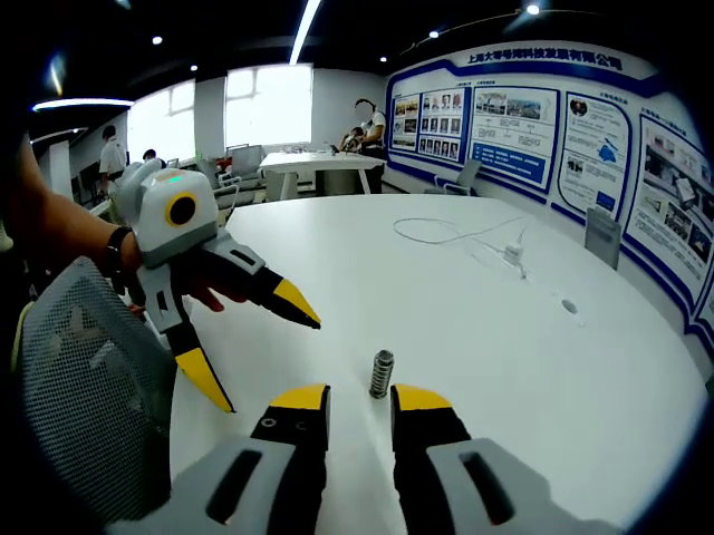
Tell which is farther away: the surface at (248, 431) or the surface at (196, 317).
surface at (196, 317)
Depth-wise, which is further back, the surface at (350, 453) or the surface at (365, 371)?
surface at (365, 371)
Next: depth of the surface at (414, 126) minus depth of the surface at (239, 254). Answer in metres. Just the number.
3.017
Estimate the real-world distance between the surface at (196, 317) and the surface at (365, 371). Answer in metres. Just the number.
0.231
